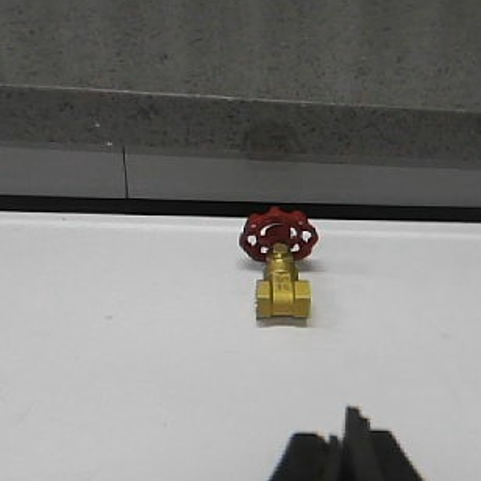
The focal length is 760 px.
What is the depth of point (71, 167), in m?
0.550
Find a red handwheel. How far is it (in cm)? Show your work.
Location: (277, 227)
Endpoints: (240, 236), (315, 230)
Size in pixels = sqrt((315 - 240)**2 + (236 - 230)**2) = 75 px
Actual size ~ 5.1 cm
Distance from the camera = focal length * actual size / size in pixels = 760 * 5.1 / 75 = 51.7 cm
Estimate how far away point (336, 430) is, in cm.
42.6
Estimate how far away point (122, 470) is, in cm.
39.0
